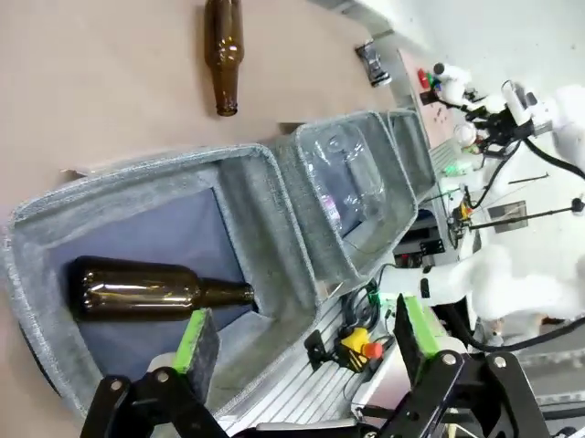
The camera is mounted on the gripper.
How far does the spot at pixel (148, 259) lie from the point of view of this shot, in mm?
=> Around 311 mm.
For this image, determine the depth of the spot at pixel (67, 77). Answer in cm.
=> Maybe 25.4 cm.
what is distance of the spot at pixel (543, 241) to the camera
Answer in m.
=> Somewhere near 2.611 m.
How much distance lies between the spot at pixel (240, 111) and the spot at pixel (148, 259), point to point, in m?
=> Roughly 0.248 m.
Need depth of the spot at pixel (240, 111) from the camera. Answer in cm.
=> About 44.7 cm from the camera.
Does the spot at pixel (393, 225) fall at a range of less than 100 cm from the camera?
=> Yes.
